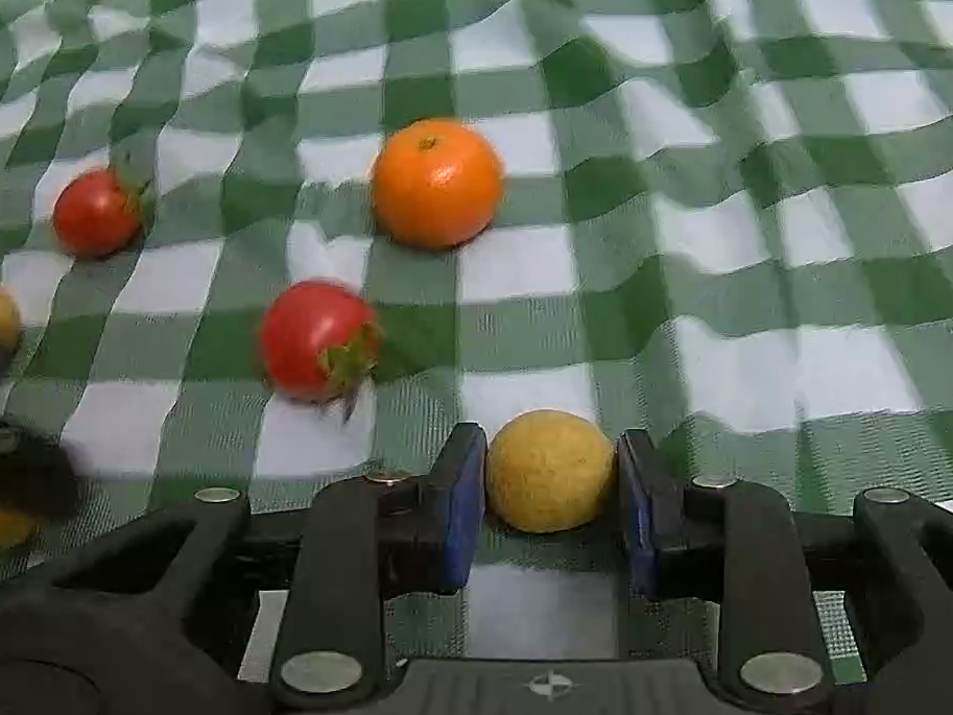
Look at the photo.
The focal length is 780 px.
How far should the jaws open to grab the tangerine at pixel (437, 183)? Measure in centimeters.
3.9 centimeters
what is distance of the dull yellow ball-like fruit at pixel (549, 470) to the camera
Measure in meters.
0.133 meters
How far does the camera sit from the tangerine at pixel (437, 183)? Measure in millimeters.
214 millimeters
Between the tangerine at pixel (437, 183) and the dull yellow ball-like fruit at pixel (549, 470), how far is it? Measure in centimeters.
10.5 centimeters
